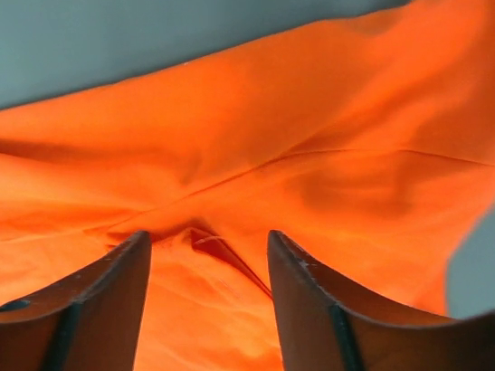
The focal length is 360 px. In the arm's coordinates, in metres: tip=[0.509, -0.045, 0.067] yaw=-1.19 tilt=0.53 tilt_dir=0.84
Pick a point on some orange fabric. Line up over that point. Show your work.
Orange fabric: at (348, 135)
Going straight down, the gripper lands at: (228, 198)
Offset right in the image ≈ 0.054 m
Offset up in the image ≈ 0.038 m
Image right, in the arm's axes = (cos(yaw), sin(yaw)) = (cos(-1.19), sin(-1.19)) = (0.372, -0.928)
Image up, in the arm's axes = (-sin(yaw), cos(yaw)) = (0.928, 0.372)
Move = offset right * image right + offset up * image up = 0.054 * (0.372, -0.928) + 0.038 * (0.928, 0.372) = (0.055, -0.036) m
Target = tip + move = (0.509, -0.045) + (0.055, -0.036) = (0.564, -0.081) m
Length of the move = sqrt(0.055^2 + (-0.036)^2) = 0.066 m
Lined up before moving (within 0.02 m)? 0.066 >= 0.02, so no
